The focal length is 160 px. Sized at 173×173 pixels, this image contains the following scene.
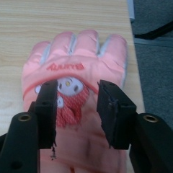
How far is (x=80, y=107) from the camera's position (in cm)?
11.0

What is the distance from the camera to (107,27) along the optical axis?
239mm

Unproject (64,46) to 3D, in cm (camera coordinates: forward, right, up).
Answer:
(15.2, -2.2, 3.9)

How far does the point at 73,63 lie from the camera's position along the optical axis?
0.426ft

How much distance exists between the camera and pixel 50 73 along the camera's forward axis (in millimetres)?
130

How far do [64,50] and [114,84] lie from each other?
0.070 metres

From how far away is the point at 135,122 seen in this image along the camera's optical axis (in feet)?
0.251

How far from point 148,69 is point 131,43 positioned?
82.2cm

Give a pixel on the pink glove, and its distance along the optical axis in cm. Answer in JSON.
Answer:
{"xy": [76, 104], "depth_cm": 11.0}

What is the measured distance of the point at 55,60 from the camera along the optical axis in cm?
13.7

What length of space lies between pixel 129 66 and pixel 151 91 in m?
0.768

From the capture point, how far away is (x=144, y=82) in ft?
3.068

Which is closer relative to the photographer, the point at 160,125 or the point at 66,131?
the point at 160,125

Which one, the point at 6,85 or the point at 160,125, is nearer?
the point at 160,125

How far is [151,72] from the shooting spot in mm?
982

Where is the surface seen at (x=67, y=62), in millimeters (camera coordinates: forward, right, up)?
(131, -16, 20)

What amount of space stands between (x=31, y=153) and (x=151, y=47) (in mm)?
1159

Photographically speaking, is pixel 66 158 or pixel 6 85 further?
pixel 6 85
